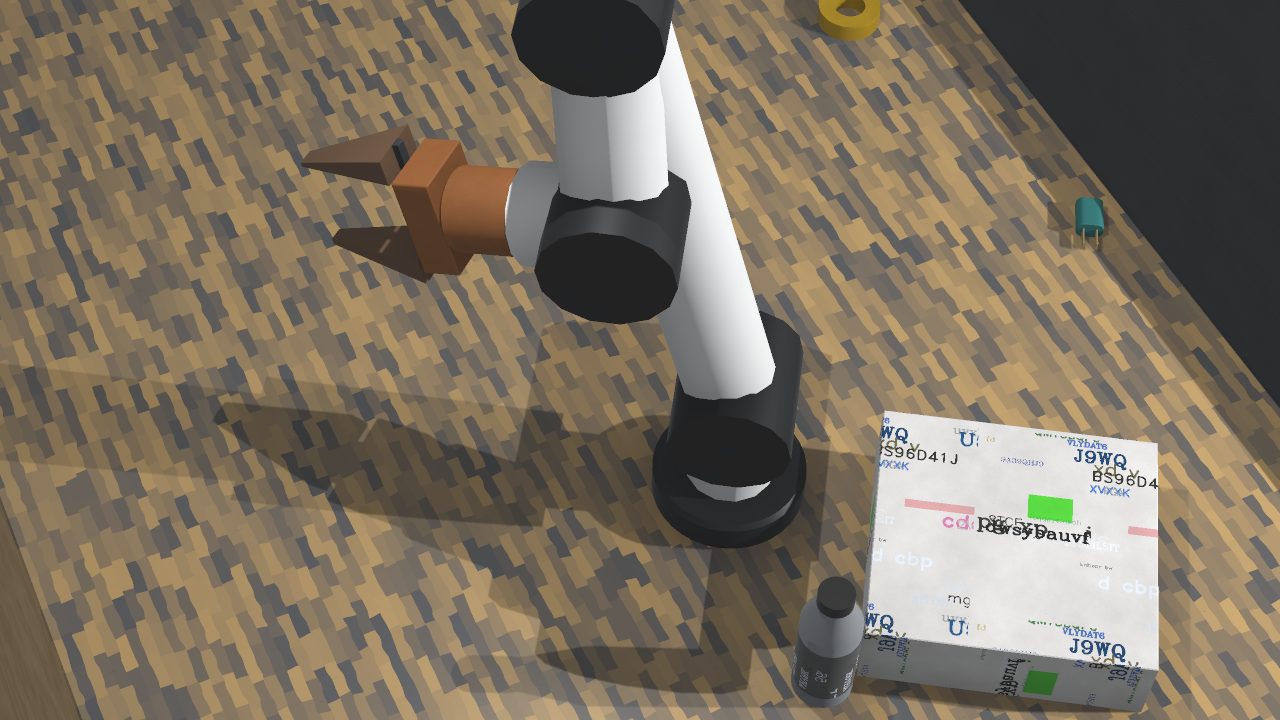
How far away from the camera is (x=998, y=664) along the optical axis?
1.79 m

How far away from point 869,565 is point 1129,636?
8.49 inches

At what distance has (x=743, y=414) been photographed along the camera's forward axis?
177.3 cm

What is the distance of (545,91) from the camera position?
2225 millimetres

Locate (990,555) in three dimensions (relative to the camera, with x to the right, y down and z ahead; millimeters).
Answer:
(286, 160, 1829)

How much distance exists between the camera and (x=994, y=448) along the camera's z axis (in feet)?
6.21

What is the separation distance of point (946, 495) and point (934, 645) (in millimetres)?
141

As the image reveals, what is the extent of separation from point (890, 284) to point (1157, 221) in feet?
2.32

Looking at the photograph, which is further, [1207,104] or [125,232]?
[1207,104]

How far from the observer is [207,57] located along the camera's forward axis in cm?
224.4

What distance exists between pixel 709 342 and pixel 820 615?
229 mm

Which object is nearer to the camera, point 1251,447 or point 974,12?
point 1251,447

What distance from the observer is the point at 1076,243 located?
2121mm

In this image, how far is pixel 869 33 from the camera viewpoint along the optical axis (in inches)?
89.65

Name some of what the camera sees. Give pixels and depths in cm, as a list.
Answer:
- plug [1089, 218]: 211.5 cm
- box [1012, 562]: 182.5 cm

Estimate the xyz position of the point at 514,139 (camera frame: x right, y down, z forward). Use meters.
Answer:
(-0.123, -0.215, 2.186)

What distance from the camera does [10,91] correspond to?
2212 mm

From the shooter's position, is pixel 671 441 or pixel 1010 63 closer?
pixel 671 441
